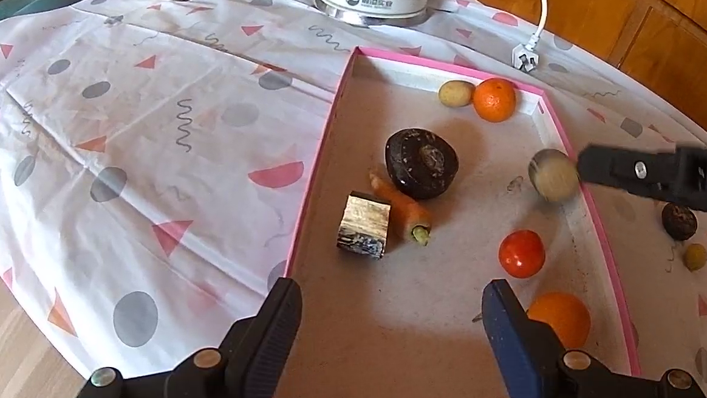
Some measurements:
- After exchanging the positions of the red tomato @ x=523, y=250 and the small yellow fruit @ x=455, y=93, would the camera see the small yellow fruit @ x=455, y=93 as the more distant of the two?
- No
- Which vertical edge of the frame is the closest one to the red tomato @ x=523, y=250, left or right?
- Right
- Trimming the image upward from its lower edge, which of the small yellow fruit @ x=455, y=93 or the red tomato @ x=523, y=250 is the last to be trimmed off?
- The small yellow fruit
